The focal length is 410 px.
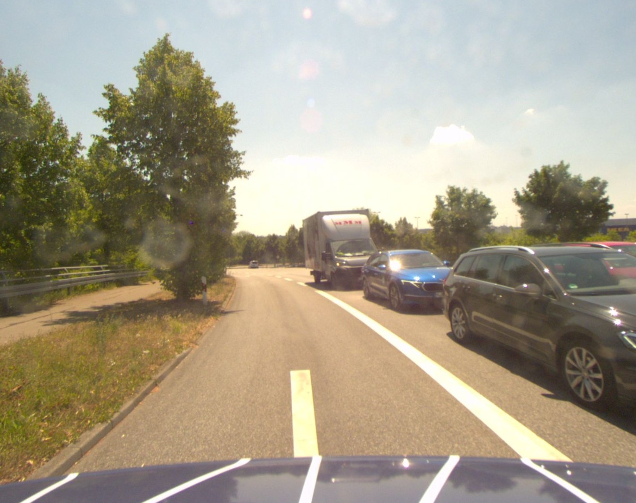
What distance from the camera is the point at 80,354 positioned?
637cm

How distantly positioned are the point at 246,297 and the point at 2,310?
765cm

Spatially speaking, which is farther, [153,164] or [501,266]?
[153,164]

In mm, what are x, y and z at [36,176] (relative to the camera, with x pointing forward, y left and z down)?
(12451, 8630, -2267)

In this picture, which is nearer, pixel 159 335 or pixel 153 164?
pixel 159 335

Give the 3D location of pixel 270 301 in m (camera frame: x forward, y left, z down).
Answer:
(14.18, 1.65, 1.75)

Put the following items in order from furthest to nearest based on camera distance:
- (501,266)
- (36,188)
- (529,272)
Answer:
(36,188) > (501,266) > (529,272)

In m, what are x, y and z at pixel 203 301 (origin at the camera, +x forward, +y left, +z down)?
(12.42, 3.50, 1.53)

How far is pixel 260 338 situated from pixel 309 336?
961 mm

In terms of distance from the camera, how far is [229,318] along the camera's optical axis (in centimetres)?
1086

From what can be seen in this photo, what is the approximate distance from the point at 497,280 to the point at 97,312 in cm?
1119

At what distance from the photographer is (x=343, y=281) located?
15.6m

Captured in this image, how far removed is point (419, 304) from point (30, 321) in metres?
9.82

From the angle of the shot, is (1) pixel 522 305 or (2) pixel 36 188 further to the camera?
(2) pixel 36 188

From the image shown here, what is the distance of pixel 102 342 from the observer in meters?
6.34

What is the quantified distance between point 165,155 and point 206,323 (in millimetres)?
5307

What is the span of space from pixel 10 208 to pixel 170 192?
13.9 ft

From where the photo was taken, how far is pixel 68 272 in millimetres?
17293

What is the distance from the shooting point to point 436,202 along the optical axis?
149 ft

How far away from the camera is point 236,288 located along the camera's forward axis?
21.0 m

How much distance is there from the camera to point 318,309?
11.4m

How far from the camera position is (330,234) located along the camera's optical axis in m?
17.0

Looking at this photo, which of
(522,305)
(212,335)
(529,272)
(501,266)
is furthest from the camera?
(212,335)
